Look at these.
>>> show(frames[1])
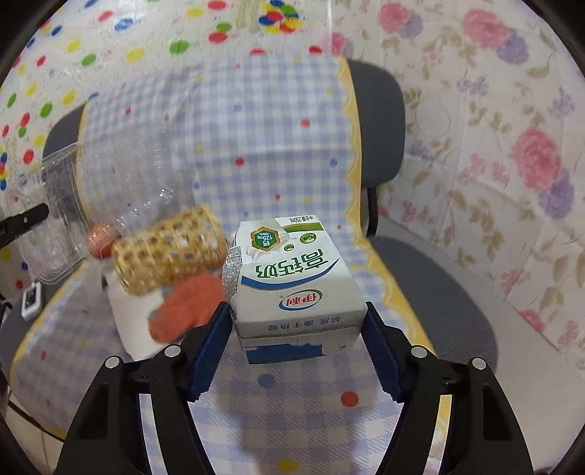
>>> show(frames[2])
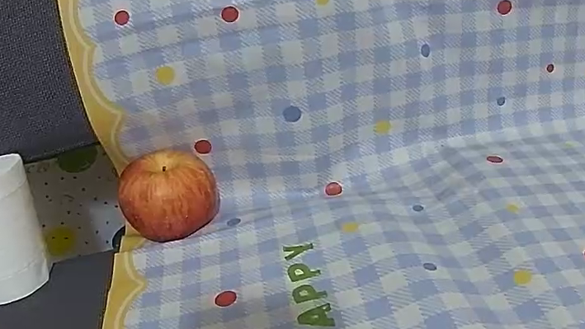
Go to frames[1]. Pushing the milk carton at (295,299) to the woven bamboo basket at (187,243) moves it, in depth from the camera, farther
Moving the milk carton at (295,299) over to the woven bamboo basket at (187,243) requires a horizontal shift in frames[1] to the left.
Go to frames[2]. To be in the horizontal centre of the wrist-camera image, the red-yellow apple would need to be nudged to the right.
